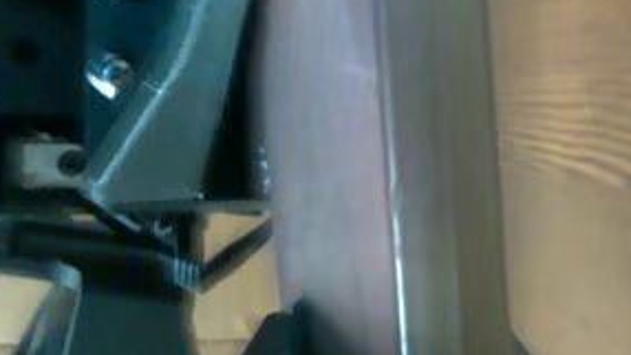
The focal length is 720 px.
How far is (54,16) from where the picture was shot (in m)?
0.153

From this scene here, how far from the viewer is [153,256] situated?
0.746 feet

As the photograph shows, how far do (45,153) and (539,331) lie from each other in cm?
50.8

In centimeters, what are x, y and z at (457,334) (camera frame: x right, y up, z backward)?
(1.2, -1.3, -6.3)

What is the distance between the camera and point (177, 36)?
0.112 metres

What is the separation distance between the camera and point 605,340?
0.498m

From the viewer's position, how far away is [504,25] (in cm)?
65.2

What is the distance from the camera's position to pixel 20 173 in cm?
15.3

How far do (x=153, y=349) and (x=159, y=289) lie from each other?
0.059 feet

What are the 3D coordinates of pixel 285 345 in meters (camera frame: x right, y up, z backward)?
(-0.003, -0.019, -0.084)

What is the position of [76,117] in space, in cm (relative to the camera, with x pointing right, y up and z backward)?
(-5.0, 1.3, -15.4)

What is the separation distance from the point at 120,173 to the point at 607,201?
44.1 centimetres

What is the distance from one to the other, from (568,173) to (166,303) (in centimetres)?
40.3

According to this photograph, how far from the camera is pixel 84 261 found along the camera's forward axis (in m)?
0.226

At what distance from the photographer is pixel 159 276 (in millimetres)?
227

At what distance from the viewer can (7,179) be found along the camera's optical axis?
0.501 ft
